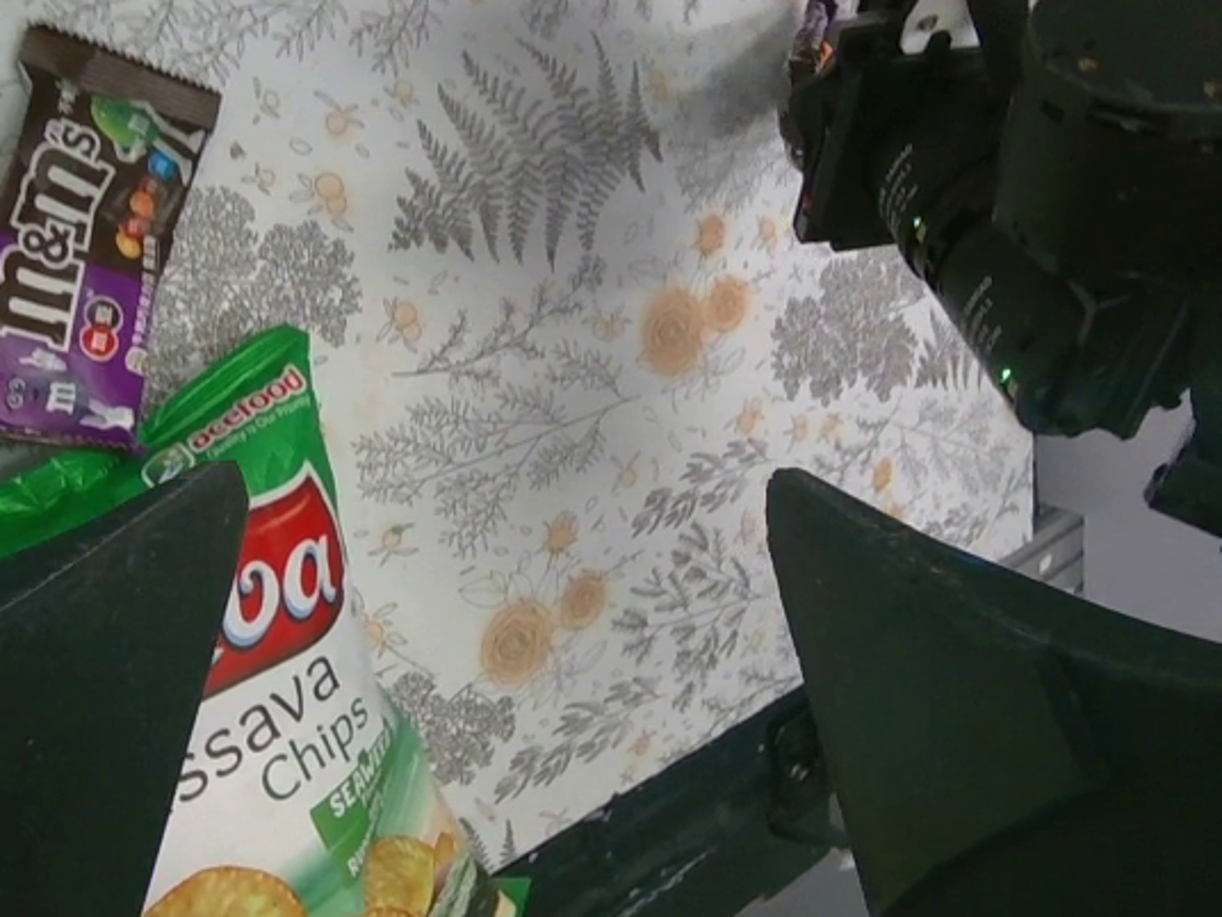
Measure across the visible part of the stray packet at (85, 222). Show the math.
True size ≈ 12.8 cm
Edge pixels: (22, 435), (134, 62)
Size in the image = √((134 - 22)² + (435 - 62)²) = 389 px
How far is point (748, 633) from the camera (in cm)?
51.4
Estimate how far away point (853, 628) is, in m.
0.11
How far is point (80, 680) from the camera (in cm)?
9.4
